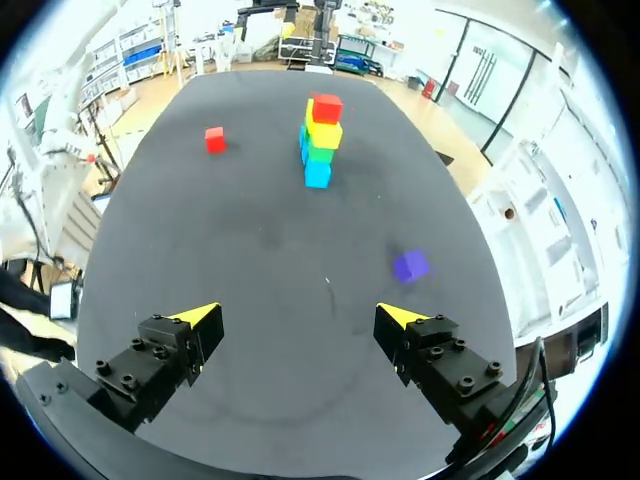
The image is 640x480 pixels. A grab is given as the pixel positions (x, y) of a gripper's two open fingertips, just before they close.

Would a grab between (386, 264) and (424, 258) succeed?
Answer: Yes

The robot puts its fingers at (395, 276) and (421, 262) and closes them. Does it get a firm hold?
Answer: Yes

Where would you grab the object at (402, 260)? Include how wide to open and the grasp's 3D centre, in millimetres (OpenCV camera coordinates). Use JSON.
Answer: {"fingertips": [[396, 250], [421, 286]], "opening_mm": 56, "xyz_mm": [125, 43, 236]}

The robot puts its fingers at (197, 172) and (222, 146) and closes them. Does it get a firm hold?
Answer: No

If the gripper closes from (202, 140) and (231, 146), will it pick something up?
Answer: Yes

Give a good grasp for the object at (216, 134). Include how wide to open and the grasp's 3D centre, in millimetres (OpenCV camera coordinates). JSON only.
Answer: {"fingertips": [[201, 146], [230, 140]], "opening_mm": 50, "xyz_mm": [-152, -151, 308]}

